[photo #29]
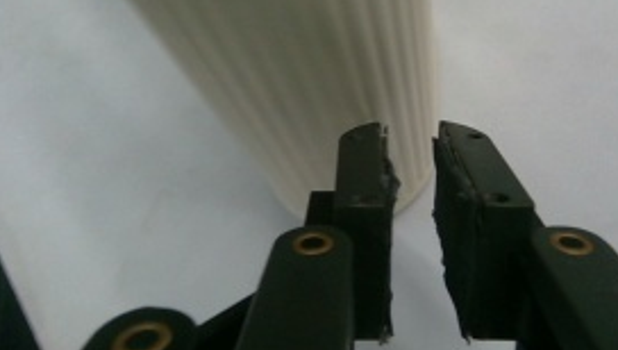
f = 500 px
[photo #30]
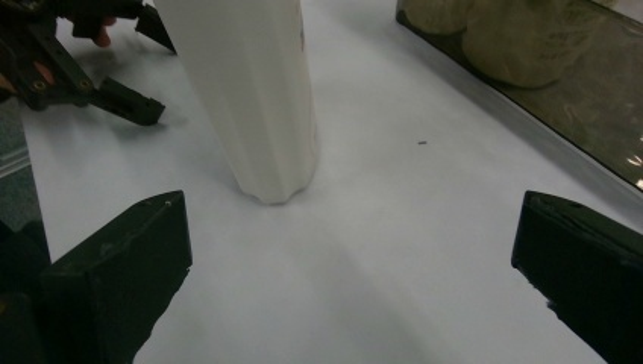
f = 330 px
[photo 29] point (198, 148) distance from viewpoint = 18.2cm.
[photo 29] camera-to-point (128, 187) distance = 18.2cm.
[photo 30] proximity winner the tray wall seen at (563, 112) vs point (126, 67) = The tray wall seen at (563, 112).
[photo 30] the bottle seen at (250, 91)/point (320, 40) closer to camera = The bottle seen at (250, 91).
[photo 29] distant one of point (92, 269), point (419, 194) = Point (92, 269).
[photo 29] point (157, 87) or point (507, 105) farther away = Point (157, 87).
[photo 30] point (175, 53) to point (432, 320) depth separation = 12.8cm.
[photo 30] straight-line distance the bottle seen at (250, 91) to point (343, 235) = 9.6cm.
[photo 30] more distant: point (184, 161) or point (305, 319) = Point (184, 161).
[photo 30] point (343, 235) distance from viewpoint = 18.7cm.
